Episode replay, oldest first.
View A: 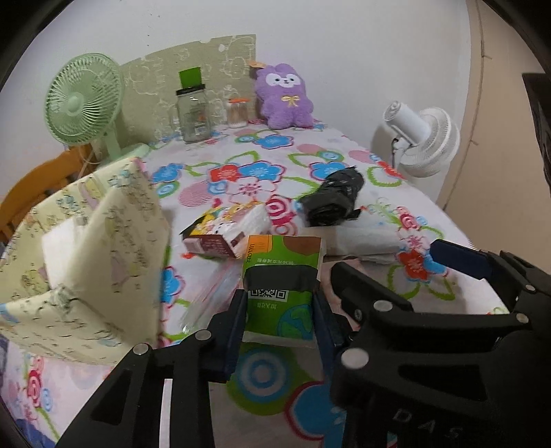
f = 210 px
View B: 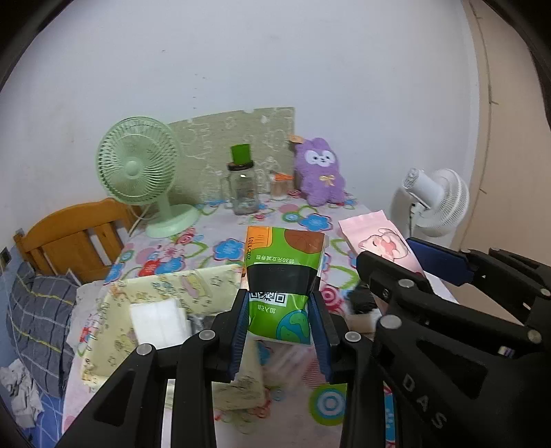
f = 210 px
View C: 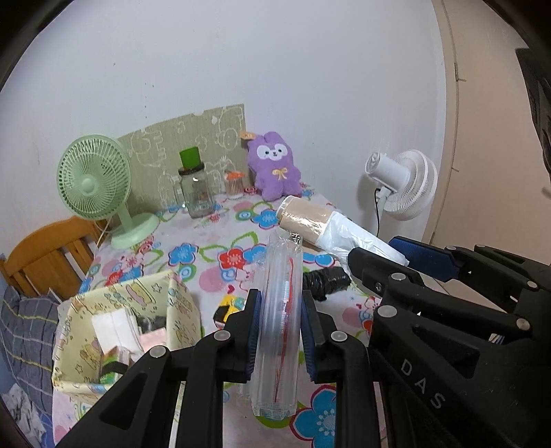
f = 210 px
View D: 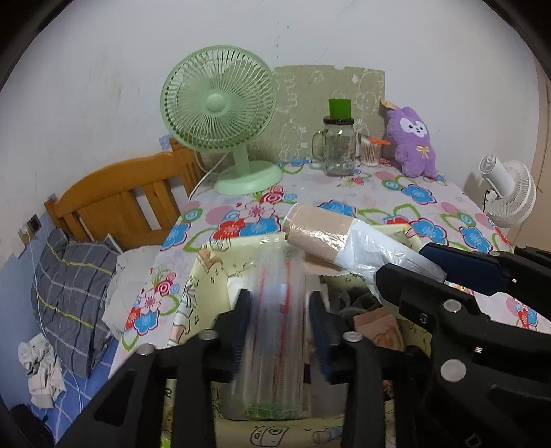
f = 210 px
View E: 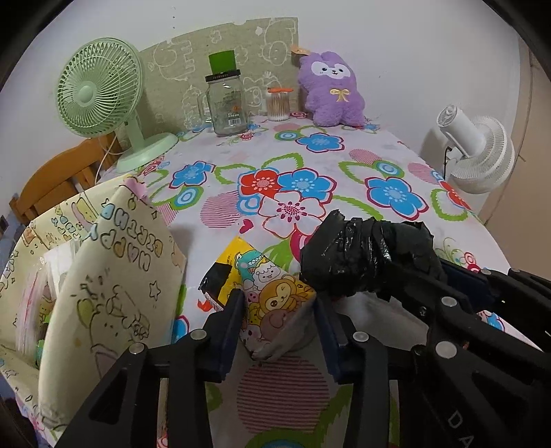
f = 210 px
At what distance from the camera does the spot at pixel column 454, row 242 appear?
16.6 cm
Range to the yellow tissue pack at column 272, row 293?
11.1 cm
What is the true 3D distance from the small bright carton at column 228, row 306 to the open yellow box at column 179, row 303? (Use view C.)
8.0 cm
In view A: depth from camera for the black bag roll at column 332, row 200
18.0 cm
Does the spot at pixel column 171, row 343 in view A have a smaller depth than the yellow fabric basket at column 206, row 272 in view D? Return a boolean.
true
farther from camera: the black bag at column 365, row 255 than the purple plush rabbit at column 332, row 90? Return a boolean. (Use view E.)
false
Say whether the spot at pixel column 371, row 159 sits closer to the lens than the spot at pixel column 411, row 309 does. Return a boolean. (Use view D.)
false
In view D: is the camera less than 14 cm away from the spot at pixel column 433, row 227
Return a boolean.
false
